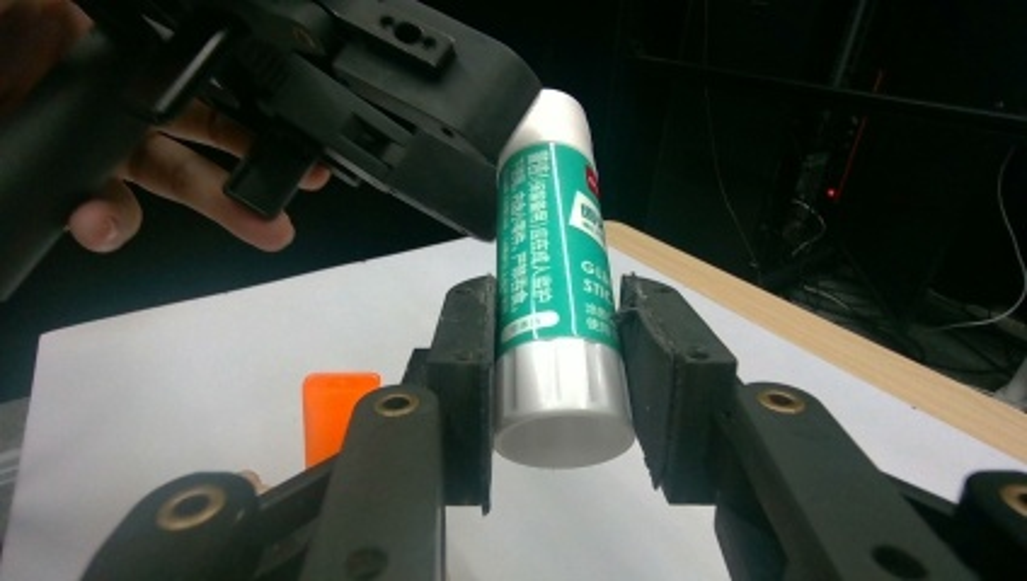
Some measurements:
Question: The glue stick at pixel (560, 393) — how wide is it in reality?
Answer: 20 millimetres.

